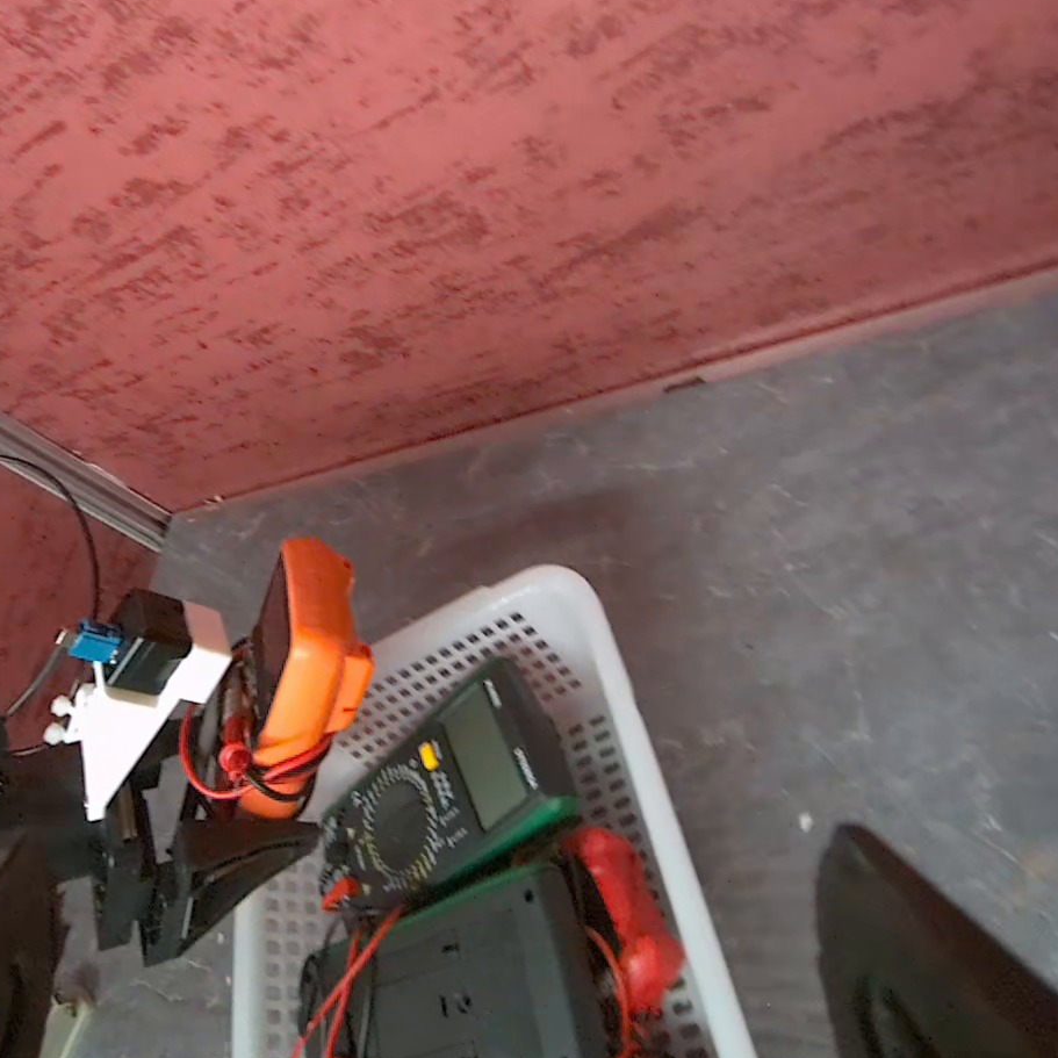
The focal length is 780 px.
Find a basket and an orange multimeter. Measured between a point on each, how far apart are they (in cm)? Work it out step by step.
Basket: pixel (533, 618), depth ≈ 46.2 cm
Orange multimeter: pixel (309, 657), depth ≈ 34.0 cm
Gap in the image plane ≈ 11.5 cm
Depth gap = 46.2 - 34.0 = 12.2 cm
Straight-line distance = √(gap in the image plane² + depth gap²) = √(11.5² + 12.2²) = 16.8 cm
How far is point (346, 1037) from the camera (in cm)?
39.7
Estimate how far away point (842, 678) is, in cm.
43.1
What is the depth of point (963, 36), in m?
0.39
